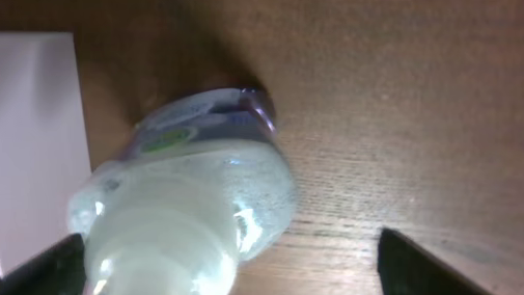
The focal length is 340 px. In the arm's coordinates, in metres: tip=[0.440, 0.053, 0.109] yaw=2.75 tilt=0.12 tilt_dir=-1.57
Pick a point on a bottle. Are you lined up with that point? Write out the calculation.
Bottle: pixel (180, 209)
Spot straight below the gripper: (219, 252)
Gap right in the image ≈ -0.010 m
Gap up in the image ≈ 0.016 m
Image right, in the arm's axes = (cos(yaw), sin(yaw)) = (cos(2.75), sin(2.75)) = (-0.924, 0.382)
Image up, in the arm's axes = (-sin(yaw), cos(yaw)) = (-0.382, -0.924)
Move = gap right · image right + gap up · image up = -0.010 · (-0.924, 0.382) + 0.016 · (-0.382, -0.924) = (0.003, -0.019) m
Goal = tip + move = (0.440, 0.053) + (0.003, -0.019) = (0.443, 0.034) m
Length of the move = √(0.003² + (-0.019)²) = 0.019 m
Lined up (within 0.02 m)? 0.019 < 0.02, so yes
